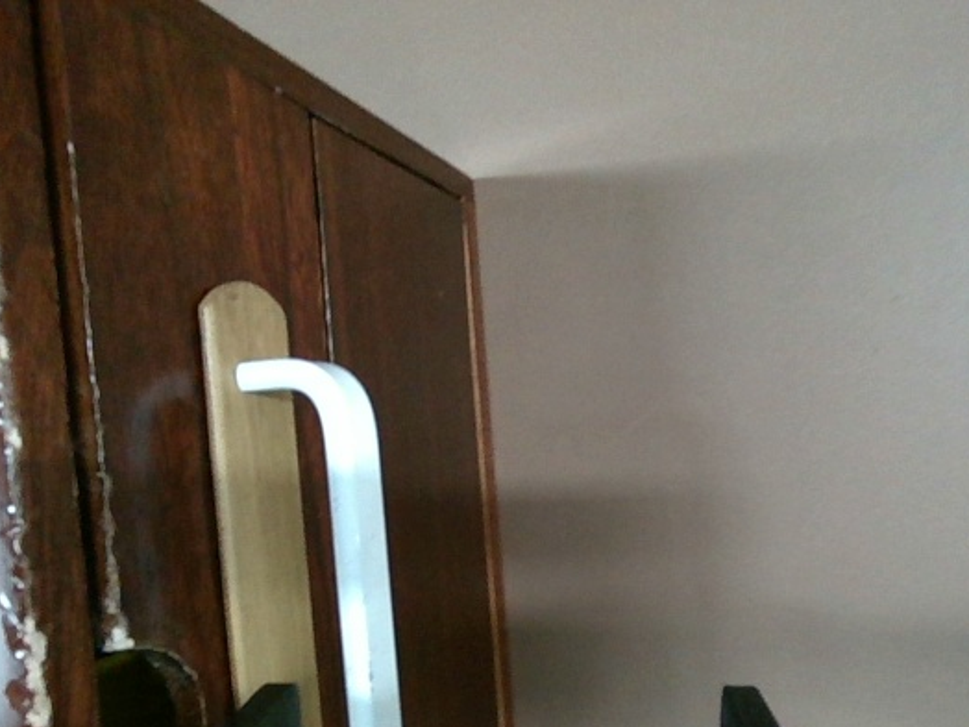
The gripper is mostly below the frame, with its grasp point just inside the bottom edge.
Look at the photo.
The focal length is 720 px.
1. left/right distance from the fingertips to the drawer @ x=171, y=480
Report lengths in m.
left by 0.073 m
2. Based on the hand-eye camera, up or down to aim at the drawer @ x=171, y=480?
up
